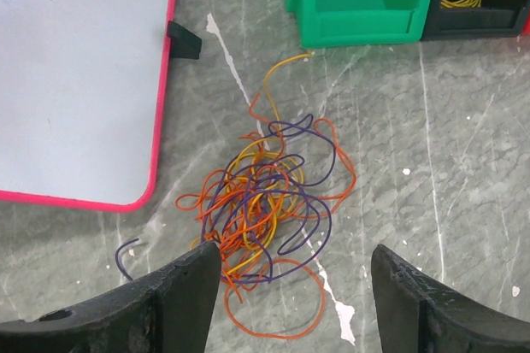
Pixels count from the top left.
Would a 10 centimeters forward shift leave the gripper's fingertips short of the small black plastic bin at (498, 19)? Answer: Yes.
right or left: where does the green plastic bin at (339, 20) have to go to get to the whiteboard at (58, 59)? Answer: left
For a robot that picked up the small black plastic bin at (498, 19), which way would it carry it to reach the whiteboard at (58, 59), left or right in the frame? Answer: left
